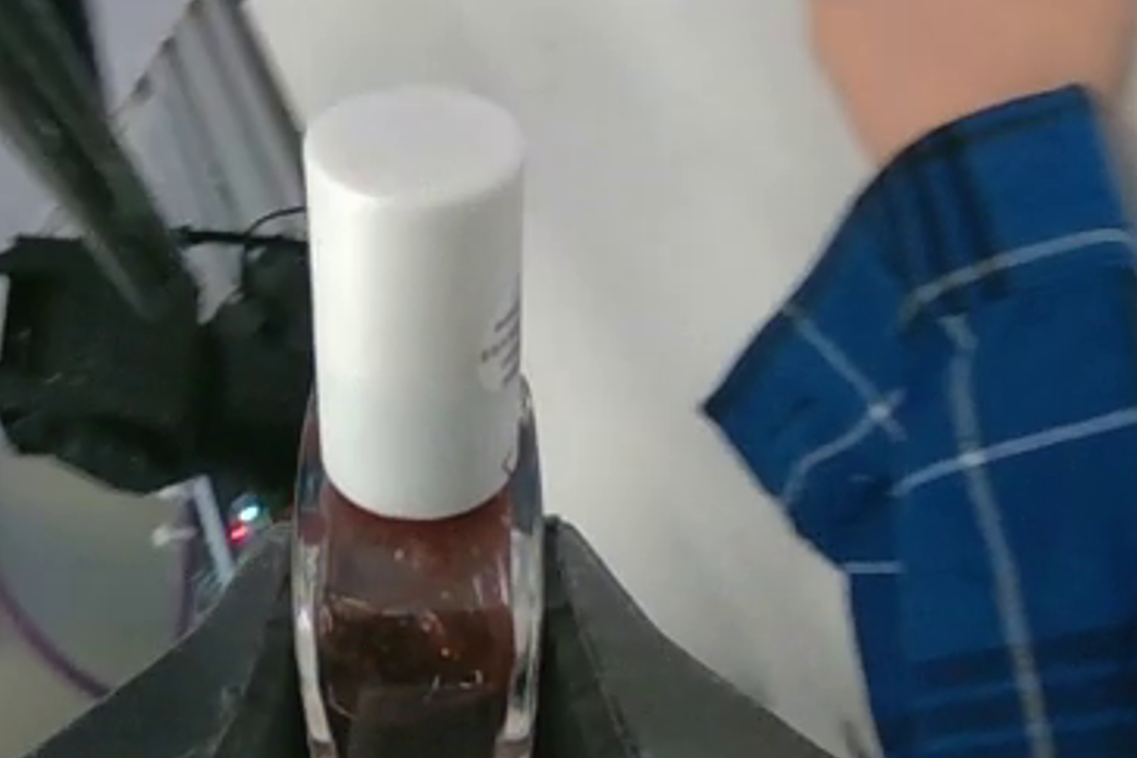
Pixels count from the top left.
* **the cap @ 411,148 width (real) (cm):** 1.5
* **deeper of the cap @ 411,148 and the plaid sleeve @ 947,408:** plaid sleeve
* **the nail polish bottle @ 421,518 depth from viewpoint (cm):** 10.8
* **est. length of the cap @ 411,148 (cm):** 3.3
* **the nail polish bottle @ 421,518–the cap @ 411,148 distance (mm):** 31
